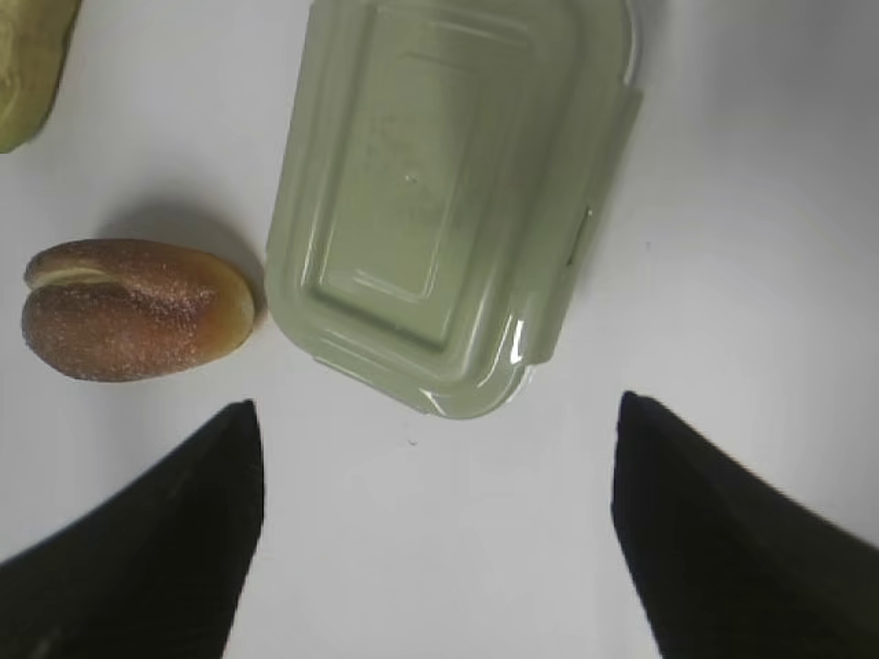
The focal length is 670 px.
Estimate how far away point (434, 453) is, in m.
0.287
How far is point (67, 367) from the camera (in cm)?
28.2
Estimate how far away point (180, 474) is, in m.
0.091
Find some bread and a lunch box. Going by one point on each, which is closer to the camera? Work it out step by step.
Bread: pixel (131, 309), depth ≈ 27.2 cm
Lunch box: pixel (447, 192), depth ≈ 19.8 cm
Depths: 19.8 < 27.2
Closer: lunch box
